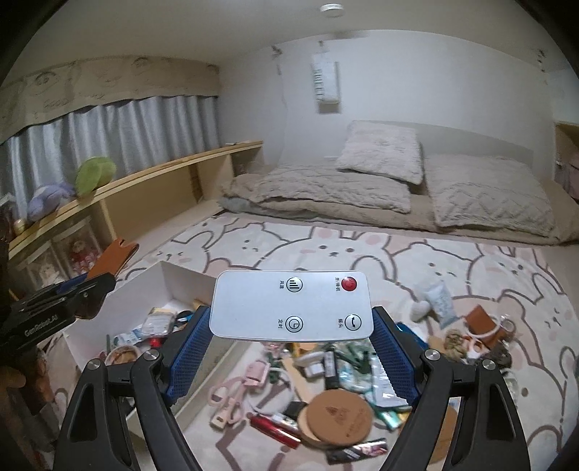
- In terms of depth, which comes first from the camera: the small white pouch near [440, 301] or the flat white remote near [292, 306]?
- The flat white remote sits closer.
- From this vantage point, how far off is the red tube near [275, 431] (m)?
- It's 0.238 m away.
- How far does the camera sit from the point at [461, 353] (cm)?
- Maybe 26.3 cm.
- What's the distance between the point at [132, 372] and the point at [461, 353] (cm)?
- Around 42.1 cm, point to point.
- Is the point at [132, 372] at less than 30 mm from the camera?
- Nope
